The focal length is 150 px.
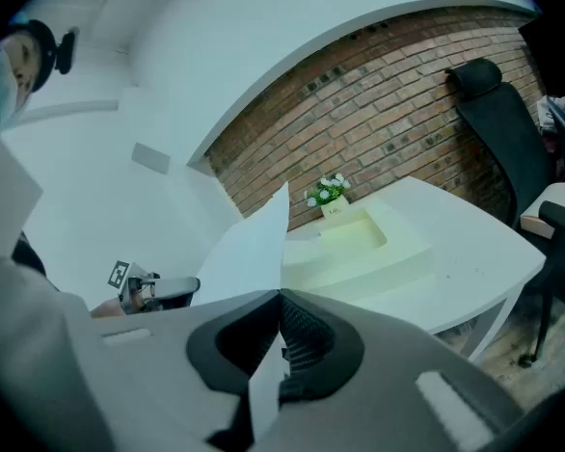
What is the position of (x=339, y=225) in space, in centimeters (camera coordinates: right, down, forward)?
(20.6, -0.2, 50.3)

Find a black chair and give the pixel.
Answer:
[496,108]

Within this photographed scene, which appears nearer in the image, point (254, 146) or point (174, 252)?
point (174, 252)

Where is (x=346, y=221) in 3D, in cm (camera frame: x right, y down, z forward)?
(22.4, -1.6, 48.4)

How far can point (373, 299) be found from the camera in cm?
21.4

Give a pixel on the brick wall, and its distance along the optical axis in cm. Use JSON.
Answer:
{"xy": [384, 100], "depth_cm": 40.8}

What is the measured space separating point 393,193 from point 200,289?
0.660m

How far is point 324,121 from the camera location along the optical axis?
537 mm

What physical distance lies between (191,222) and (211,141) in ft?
1.471

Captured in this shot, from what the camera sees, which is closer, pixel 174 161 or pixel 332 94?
pixel 332 94

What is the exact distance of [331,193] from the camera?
1.846ft

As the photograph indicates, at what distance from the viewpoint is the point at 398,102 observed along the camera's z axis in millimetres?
388

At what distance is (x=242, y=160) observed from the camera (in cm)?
74.1

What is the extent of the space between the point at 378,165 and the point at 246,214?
0.760 m

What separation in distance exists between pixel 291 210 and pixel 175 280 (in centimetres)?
64.4

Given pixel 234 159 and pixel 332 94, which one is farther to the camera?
pixel 234 159

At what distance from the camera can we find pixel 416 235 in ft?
0.646

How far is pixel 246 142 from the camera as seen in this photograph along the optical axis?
0.688 meters

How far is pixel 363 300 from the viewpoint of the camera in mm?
225
